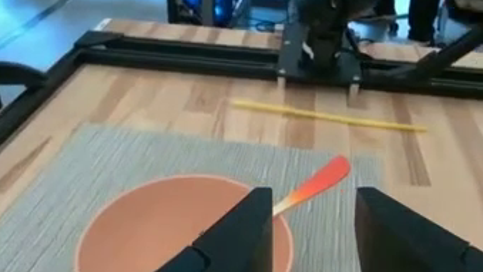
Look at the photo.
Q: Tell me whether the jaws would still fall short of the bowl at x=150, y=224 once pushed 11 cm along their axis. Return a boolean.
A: true
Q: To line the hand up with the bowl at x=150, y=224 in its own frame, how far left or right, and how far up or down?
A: left by 11.1 cm / down by 14.1 cm
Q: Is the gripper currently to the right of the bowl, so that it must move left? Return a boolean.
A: true
